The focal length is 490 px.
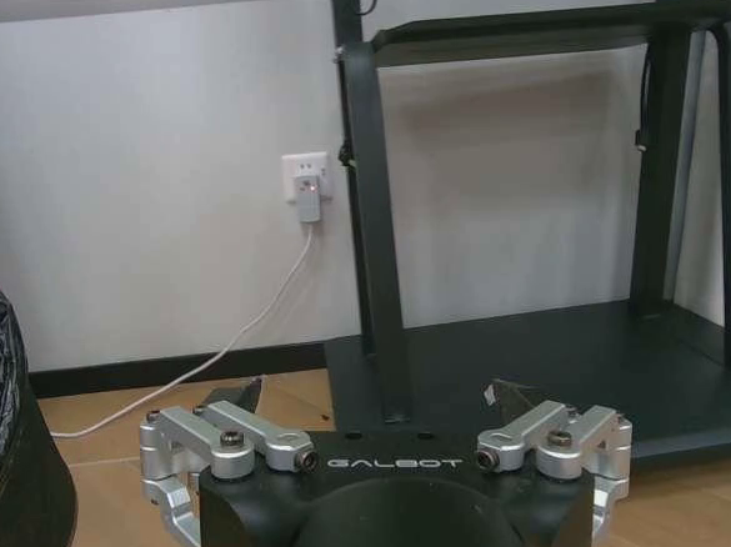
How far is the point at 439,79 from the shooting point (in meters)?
0.874

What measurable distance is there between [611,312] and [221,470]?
3.167 feet

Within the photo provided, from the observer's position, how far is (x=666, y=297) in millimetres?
985

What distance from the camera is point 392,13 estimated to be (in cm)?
83.9

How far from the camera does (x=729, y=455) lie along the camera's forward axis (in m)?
0.605

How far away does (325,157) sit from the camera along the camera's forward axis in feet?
2.933

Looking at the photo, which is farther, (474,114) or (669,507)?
(474,114)

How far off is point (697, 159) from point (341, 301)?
697 millimetres

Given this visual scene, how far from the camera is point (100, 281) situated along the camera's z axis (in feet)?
3.038

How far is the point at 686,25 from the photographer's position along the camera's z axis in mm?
669

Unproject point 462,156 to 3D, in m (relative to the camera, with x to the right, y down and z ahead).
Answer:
(0.181, -0.218, 0.919)

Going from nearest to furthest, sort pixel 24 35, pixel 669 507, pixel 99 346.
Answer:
pixel 669 507
pixel 24 35
pixel 99 346

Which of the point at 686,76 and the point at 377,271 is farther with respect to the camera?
the point at 686,76

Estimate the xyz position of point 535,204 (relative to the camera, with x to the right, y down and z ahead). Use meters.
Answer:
(0.331, -0.135, 0.961)

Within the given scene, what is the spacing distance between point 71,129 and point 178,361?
0.474 m

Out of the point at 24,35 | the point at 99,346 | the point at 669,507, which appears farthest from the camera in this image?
the point at 99,346

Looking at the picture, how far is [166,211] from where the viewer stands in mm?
899

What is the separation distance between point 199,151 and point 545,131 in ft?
2.094

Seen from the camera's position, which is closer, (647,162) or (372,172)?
(372,172)

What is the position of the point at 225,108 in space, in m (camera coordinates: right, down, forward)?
(-0.247, -0.292, 0.855)

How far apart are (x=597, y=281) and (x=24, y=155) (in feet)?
3.683

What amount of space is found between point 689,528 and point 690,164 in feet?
2.049

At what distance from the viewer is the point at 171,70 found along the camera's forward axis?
829 mm
